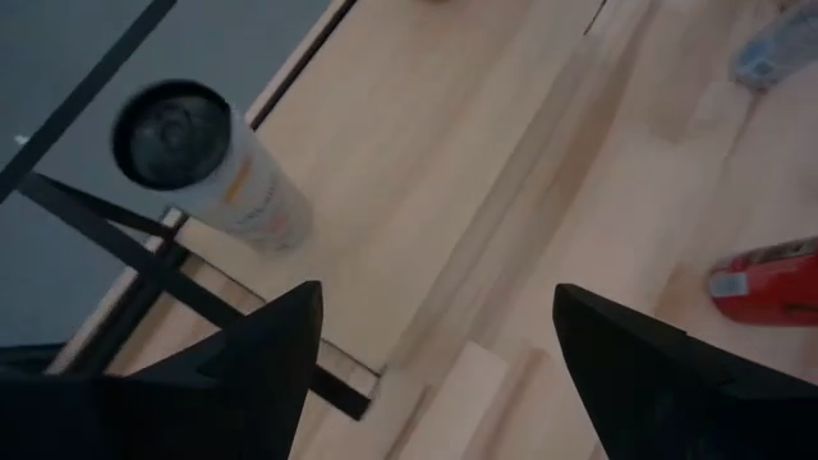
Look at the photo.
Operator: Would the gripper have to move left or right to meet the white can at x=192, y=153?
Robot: Left
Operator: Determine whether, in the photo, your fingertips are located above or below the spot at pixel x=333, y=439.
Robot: Above
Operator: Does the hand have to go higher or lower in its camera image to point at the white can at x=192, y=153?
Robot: Up
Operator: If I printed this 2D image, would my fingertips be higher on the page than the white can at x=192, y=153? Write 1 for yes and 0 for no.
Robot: 0
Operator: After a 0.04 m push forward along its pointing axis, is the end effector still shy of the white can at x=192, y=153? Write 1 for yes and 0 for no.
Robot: 1
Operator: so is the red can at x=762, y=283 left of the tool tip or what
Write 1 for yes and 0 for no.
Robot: 0
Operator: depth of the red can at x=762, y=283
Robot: About 0.315 m
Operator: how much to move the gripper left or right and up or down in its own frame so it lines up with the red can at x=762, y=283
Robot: 0.260 m to the right, 0.088 m down
